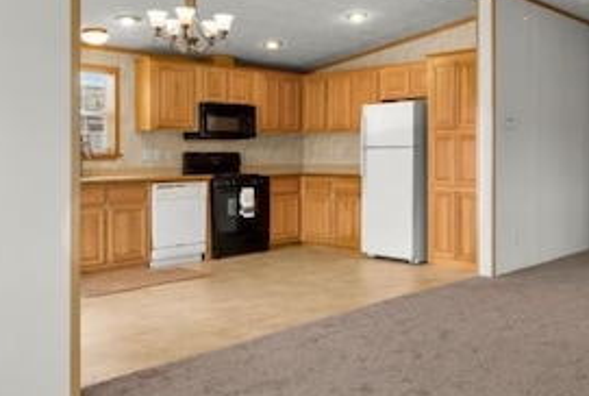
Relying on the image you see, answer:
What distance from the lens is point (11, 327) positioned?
9.74 ft

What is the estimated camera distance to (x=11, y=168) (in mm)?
2913

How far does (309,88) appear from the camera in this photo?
28.5ft

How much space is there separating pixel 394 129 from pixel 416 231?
1.08 metres

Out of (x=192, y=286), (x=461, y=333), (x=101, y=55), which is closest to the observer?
(x=461, y=333)

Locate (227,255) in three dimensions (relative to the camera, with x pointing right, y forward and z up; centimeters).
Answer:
(-68, 767, -60)

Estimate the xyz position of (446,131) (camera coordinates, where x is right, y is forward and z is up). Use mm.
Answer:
(1538, 6696, 669)

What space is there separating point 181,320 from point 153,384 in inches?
52.6

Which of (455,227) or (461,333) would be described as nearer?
(461,333)

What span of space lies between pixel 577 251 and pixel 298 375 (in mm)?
4637

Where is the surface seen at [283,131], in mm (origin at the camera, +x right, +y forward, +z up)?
(-100, 8613, 845)

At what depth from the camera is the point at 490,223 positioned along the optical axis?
5.92 meters

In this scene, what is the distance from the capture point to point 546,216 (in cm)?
661

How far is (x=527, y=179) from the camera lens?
628 centimetres

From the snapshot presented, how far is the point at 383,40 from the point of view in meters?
7.80

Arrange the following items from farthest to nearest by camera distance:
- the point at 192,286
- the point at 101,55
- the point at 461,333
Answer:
the point at 101,55
the point at 192,286
the point at 461,333

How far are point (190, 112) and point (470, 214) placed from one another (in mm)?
3220

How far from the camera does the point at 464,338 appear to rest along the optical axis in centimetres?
412

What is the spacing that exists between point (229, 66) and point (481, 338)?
4826 millimetres

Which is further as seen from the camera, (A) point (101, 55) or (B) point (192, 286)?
(A) point (101, 55)

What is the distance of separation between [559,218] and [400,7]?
2.70m

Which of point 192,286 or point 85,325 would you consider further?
point 192,286

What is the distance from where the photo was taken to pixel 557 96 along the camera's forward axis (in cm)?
665
